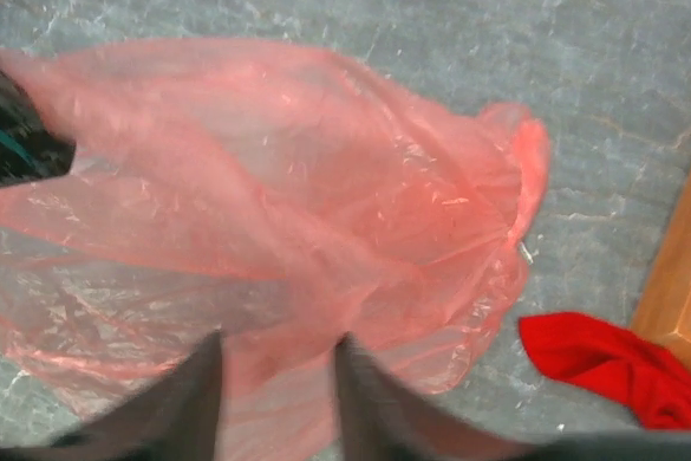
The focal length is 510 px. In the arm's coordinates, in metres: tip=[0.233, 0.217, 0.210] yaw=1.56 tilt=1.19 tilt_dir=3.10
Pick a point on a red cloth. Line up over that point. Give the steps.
Red cloth: at (586, 354)
Spot straight below the gripper: (258, 399)
Offset right in the picture ≈ 0.228 m
Offset up in the picture ≈ 0.030 m
Picture right, in the arm's axes = (cos(yaw), sin(yaw)) = (cos(1.56), sin(1.56)) = (0.011, 1.000)
Picture up, in the arm's axes = (-sin(yaw), cos(yaw)) = (-1.000, 0.011)
Move = offset right × picture right + offset up × picture up = 0.228 × (0.011, 1.000) + 0.030 × (-1.000, 0.011) = (-0.027, 0.228) m
Target = tip + move = (0.233, 0.217) + (-0.027, 0.228) = (0.206, 0.445) m
Distance to move = √((-0.027)² + 0.228²) = 0.230 m
Lined up before the move (within 0.02 m)? 0.230 ≥ 0.02, so no
